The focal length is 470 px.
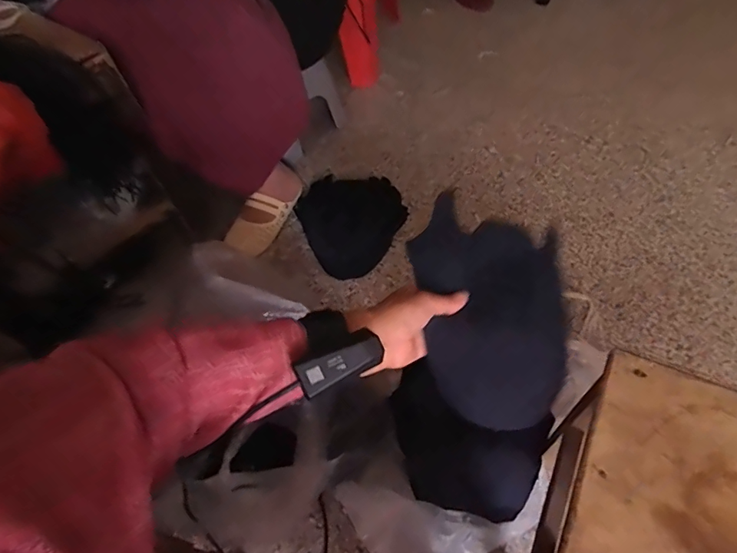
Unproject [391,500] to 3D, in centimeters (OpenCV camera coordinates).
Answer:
(3.3, 32.7, 67.1)

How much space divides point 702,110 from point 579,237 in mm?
588

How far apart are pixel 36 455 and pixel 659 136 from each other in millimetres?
1385

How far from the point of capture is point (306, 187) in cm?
111.2

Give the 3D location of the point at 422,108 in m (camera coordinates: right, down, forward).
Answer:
(0.146, -0.447, 1.257)

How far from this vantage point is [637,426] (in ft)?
1.290

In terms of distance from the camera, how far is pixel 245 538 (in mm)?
555

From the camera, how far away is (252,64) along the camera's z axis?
0.871 metres

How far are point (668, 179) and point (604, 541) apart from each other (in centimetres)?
100.5

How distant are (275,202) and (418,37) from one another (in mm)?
935

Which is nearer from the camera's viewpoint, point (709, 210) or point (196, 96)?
point (196, 96)

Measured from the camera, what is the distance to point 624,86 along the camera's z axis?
1302 millimetres

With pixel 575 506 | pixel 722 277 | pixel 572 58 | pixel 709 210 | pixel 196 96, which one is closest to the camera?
pixel 575 506

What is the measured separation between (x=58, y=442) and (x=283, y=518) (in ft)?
1.386

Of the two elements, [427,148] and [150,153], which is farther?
[427,148]

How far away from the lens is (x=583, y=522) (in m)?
0.358

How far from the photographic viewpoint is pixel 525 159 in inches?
45.45

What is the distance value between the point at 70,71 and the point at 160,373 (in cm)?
56.3

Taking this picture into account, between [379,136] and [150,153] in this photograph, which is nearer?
[150,153]

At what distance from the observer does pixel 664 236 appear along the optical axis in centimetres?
99.6

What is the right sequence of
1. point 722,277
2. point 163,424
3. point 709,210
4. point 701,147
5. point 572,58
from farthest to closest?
1. point 572,58
2. point 701,147
3. point 709,210
4. point 722,277
5. point 163,424

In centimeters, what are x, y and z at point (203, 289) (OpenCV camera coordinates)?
(-21.8, 1.7, 63.4)

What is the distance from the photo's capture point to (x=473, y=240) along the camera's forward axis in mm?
511
